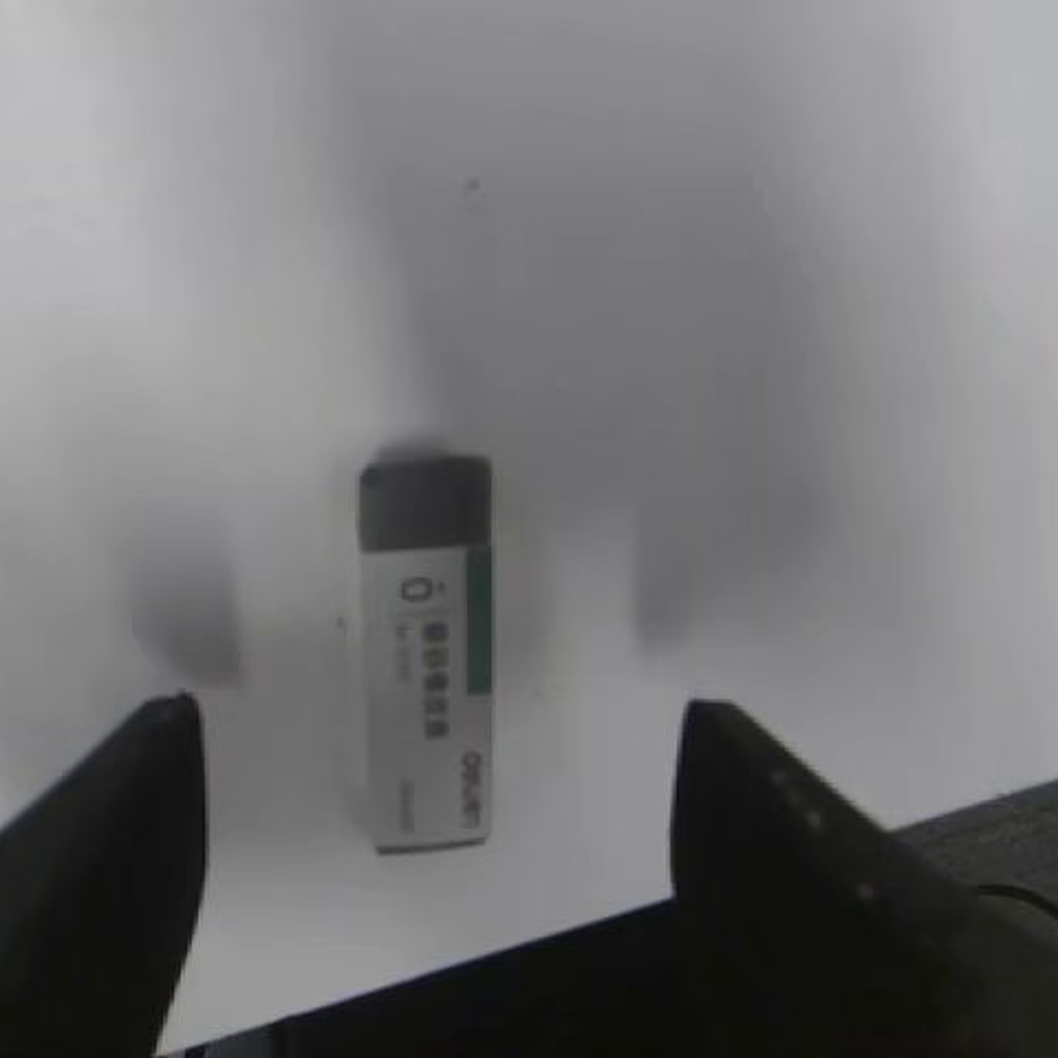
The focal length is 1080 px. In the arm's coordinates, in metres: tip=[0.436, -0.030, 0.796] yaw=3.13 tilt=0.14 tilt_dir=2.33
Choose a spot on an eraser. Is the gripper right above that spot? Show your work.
Eraser: at (426, 649)
Going straight down, the gripper lands at: (423, 713)
Offset right in the picture ≈ 0.000 m
Offset up in the picture ≈ 0.010 m
Picture right, in the arm's axes = (cos(yaw), sin(yaw)) = (cos(3.13), sin(3.13)) = (-1.000, 0.012)
Picture up, in the arm's axes = (-sin(yaw), cos(yaw)) = (-0.012, -1.000)
Move = offset right × picture right + offset up × picture up = 0.000 × (-1.000, 0.012) + 0.010 × (-0.012, -1.000) = (0.000, -0.010) m
Target = tip + move = (0.436, -0.030) + (0.000, -0.010) = (0.436, -0.040) m
Length of the move = √(0.000² + (-0.010)²) = 0.010 m
Lined up (within 0.02 m)? 0.010 < 0.02, so yes
